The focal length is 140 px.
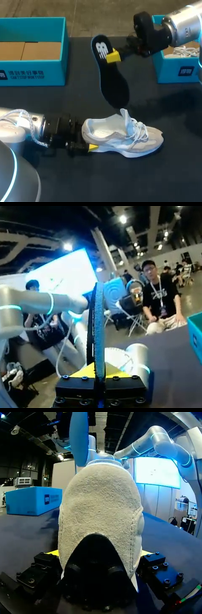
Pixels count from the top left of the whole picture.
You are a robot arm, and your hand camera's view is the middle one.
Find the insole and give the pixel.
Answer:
(97, 315)

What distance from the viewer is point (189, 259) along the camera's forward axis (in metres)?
5.708

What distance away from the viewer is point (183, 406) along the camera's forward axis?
273 millimetres

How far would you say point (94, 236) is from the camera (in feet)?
20.327

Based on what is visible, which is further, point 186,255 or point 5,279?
point 186,255

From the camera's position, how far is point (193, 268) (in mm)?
5713

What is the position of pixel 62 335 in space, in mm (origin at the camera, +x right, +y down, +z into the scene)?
(-492, 364, 1680)

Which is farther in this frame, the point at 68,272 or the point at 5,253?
the point at 5,253

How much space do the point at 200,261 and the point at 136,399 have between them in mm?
7758

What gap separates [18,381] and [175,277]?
20.359 ft

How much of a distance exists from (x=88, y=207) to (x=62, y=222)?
1.357 metres

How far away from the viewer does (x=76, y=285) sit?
1900mm

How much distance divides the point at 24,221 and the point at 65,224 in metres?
1.977

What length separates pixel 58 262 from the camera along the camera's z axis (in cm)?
182.1

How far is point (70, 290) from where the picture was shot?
1.900 m

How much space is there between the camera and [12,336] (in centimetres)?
39.6

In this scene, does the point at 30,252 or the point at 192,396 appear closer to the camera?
the point at 192,396

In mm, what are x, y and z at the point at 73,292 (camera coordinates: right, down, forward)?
(-386, -213, 1910)
